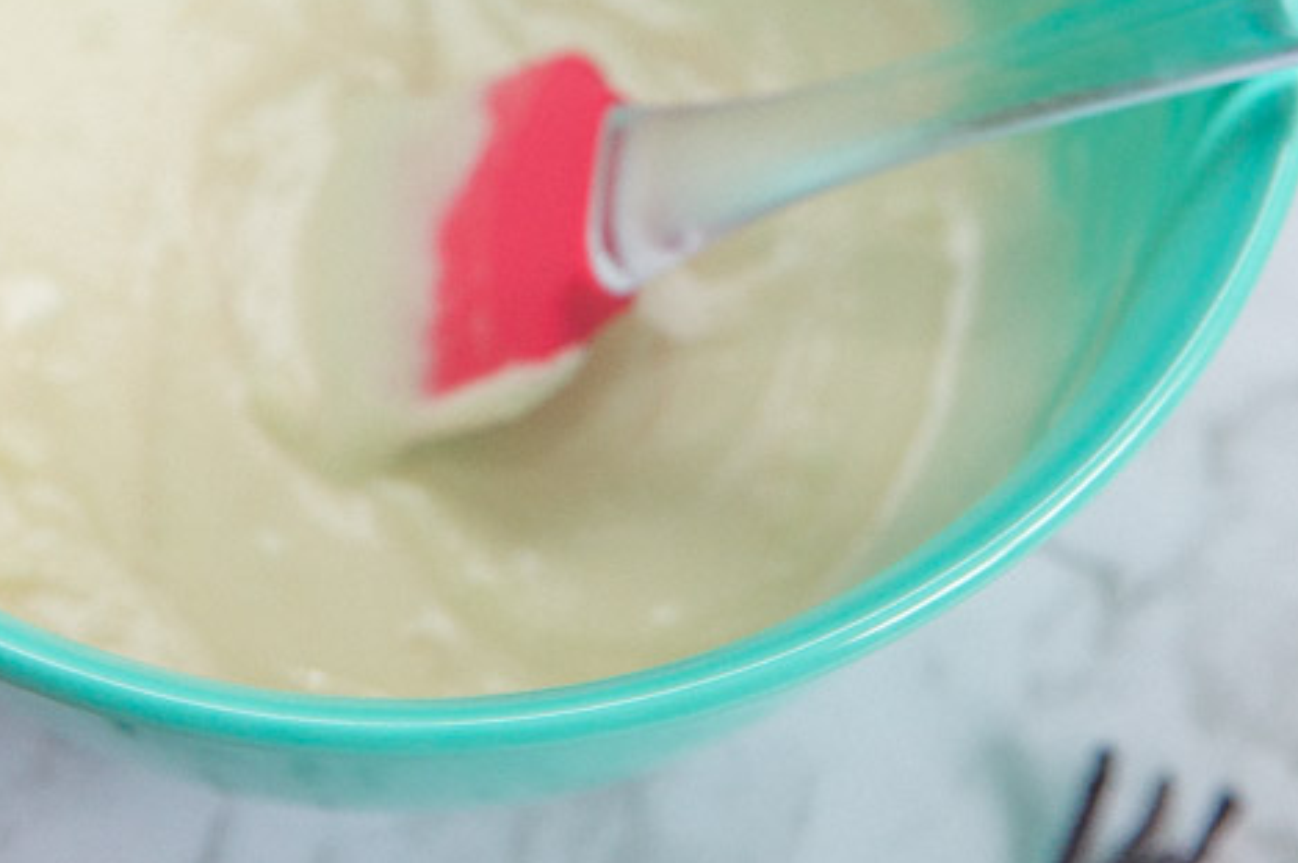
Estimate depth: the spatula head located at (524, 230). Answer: about 0.410m
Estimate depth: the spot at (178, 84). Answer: about 0.441m
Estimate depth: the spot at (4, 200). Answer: about 0.428m
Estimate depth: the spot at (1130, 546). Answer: about 0.408m
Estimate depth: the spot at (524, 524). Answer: about 0.404m
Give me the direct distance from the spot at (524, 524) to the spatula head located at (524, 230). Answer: about 0.035m
